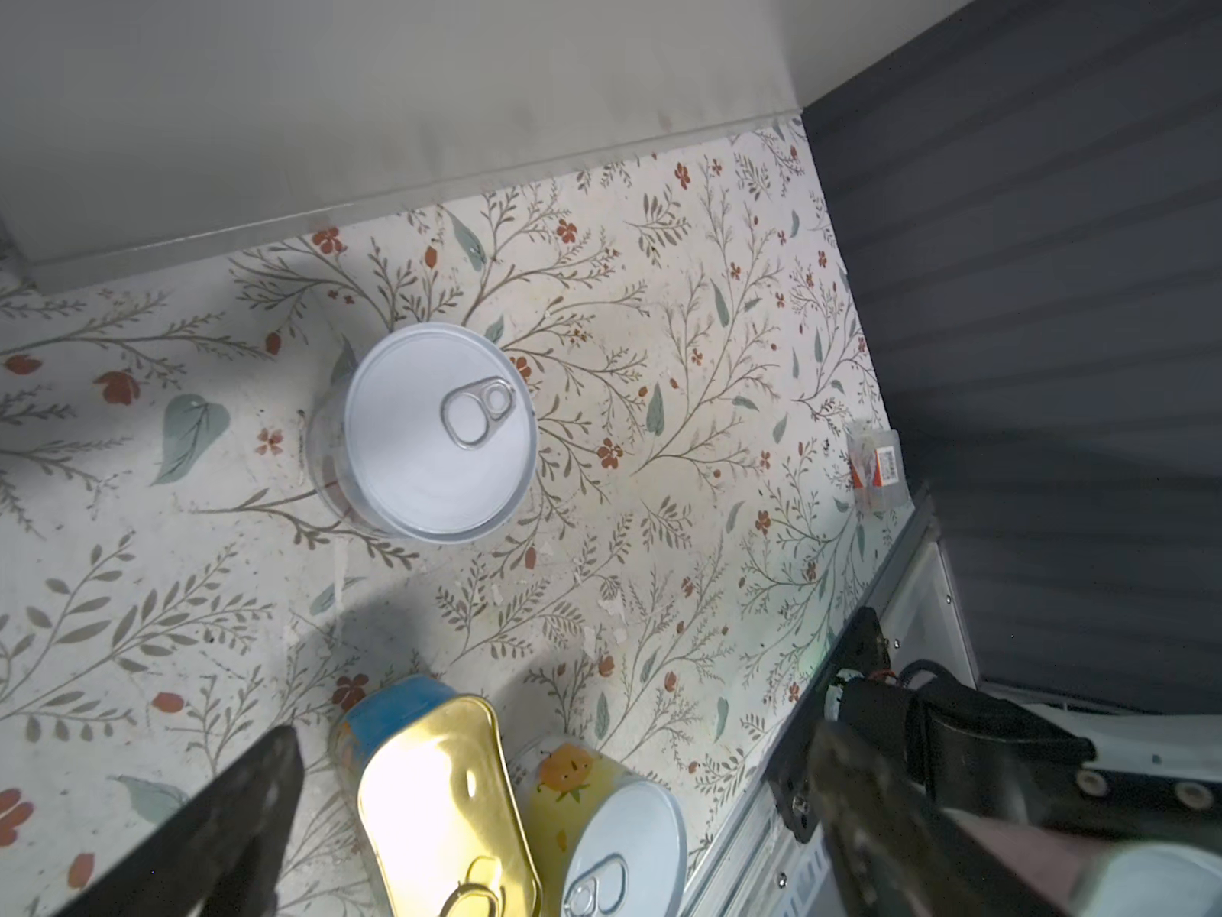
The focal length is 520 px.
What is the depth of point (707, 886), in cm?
33.8
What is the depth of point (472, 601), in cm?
25.3
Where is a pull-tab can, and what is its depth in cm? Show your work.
Pixel: (423, 431)
Opposite edges: (357, 366), (502, 522)
Size in pixels = √((502 - 357)² + (522 - 366)²) = 213 px
True size ≈ 7.3 cm
Distance from the camera = focal length · true size / size in pixels = 520 · 7.3 / 213 = 17.8 cm
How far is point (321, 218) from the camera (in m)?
0.211
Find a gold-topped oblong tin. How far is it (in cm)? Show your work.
Pixel: (428, 781)
Opposite edges: (361, 826), (510, 787)
Size in pixels = √((510 - 361)² + (826 - 787)²) = 154 px
True size ≈ 5.7 cm
Distance from the camera = focal length · true size / size in pixels = 520 · 5.7 / 154 = 19.2 cm
